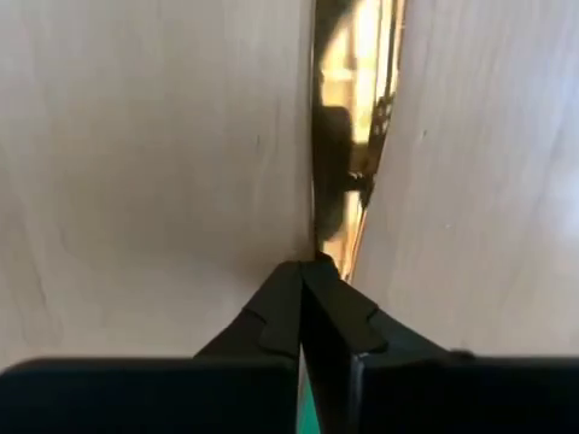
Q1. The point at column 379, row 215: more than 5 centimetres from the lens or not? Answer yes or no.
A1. yes

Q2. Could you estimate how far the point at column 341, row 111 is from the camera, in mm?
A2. 85 millimetres

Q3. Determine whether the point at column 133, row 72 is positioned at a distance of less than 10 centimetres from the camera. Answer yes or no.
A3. yes

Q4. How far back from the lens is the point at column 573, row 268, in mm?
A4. 127 millimetres

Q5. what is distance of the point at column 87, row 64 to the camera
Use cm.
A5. 6.7 centimetres

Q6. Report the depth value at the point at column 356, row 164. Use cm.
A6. 9.1 centimetres

